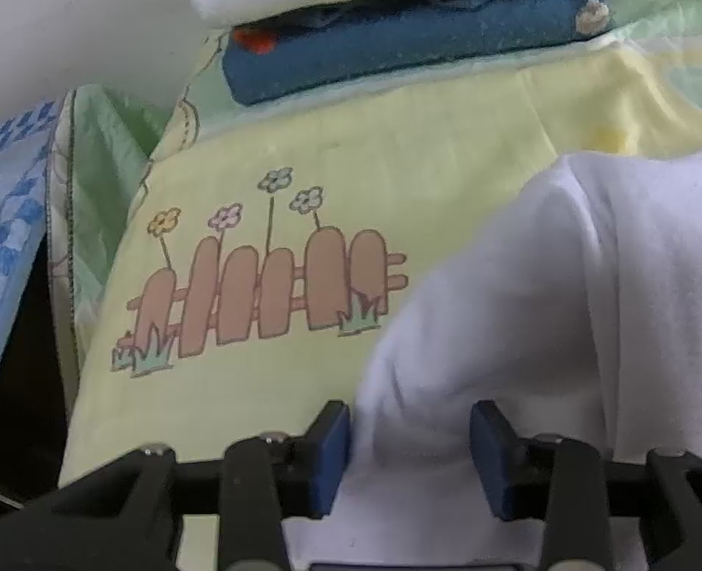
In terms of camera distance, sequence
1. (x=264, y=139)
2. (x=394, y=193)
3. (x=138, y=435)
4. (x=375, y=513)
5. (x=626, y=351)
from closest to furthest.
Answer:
(x=626, y=351) < (x=375, y=513) < (x=138, y=435) < (x=394, y=193) < (x=264, y=139)

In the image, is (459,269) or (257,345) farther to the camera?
(257,345)

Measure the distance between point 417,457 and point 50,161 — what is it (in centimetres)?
38.9

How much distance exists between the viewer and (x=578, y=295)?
152 millimetres

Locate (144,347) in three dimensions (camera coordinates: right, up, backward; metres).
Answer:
(-0.091, -0.027, -0.230)

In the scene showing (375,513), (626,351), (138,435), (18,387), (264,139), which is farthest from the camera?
(18,387)

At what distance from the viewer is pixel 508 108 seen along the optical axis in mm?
253

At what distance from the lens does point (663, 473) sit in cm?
8.0

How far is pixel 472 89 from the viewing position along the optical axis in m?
0.267

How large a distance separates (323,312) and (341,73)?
0.154 metres

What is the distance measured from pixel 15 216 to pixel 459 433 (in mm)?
368

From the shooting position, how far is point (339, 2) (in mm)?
257

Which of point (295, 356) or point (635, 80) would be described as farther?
point (635, 80)

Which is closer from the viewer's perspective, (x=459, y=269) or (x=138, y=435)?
(x=459, y=269)

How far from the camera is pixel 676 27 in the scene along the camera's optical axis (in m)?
0.267

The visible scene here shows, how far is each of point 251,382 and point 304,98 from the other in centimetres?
17.3

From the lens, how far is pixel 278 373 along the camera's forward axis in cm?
20.2

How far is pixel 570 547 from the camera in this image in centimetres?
6.4

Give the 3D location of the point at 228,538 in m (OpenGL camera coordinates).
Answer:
(-0.018, -0.036, -0.071)

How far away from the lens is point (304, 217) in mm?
246

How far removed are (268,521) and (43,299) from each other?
14.99 inches

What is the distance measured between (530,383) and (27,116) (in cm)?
52.8

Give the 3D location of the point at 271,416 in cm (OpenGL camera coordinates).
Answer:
(-2.9, -4.6, -19.2)
